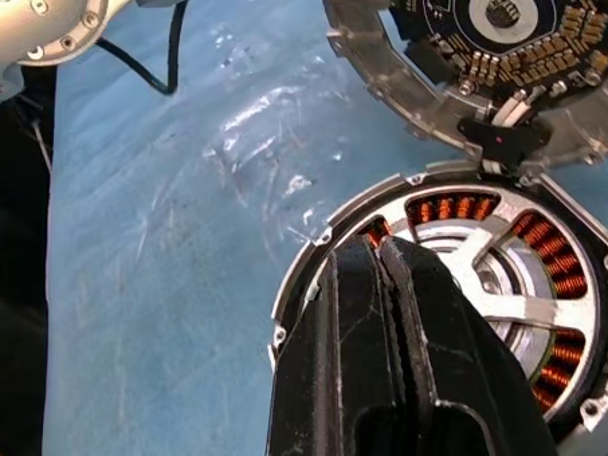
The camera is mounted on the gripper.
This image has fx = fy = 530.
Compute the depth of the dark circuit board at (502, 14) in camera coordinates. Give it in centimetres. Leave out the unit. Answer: 12.0
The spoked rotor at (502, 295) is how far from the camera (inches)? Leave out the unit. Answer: 5.3
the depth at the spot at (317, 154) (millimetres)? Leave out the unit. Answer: 251
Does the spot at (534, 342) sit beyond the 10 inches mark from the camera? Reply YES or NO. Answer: NO
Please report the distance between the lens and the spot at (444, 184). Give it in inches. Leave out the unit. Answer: 6.2
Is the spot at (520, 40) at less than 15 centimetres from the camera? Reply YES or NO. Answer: YES
